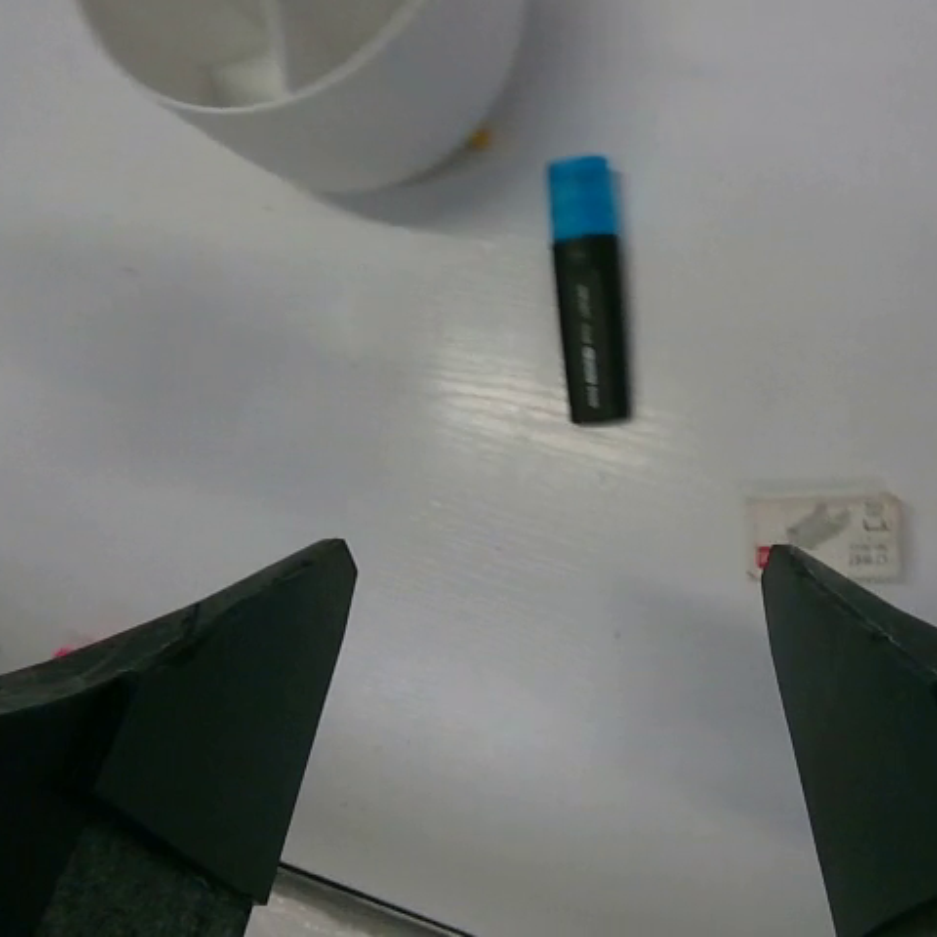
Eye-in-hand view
I'm about to grab the blue-and-black highlighter @ <588, 291>. How wide is it?
A. 0.5 in
B. 0.3 in
C. 1.0 in
D. 0.1 in
Answer: C
I need the length of the blue-and-black highlighter @ <588, 291>.
A. 4.2 in
B. 3.0 in
Answer: A
Who is nearer to the camera, the divided white cup @ <332, 98> or the small white eraser @ <824, 533>?
A. the small white eraser
B. the divided white cup
Answer: B
What's the distance to the blue-and-black highlighter @ <588, 291> from the camera position?
A. 4.8 in
B. 11.8 in
C. 7.5 in
Answer: B
